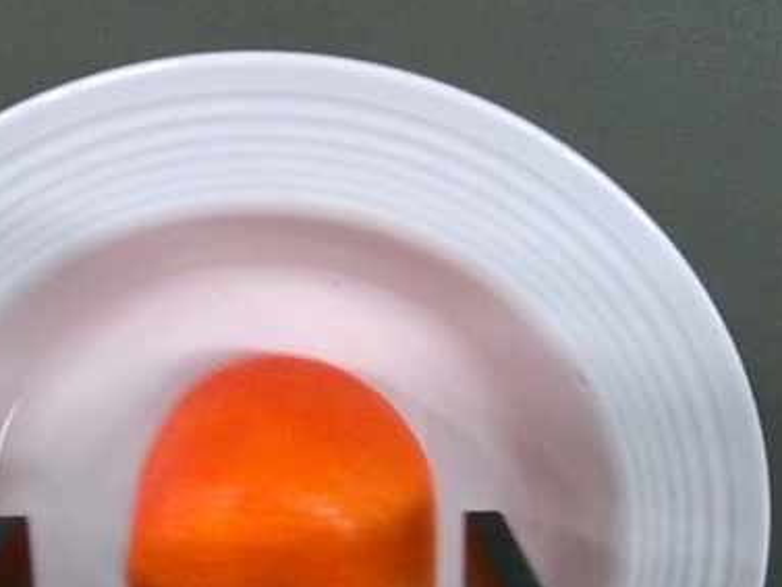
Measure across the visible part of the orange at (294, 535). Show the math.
True size ≈ 5.5 cm
Edges: (133, 535), (434, 535)
Apparent size = 434 − 133 = 301 px
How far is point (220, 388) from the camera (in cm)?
16.5
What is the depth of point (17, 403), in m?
0.184
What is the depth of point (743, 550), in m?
0.173
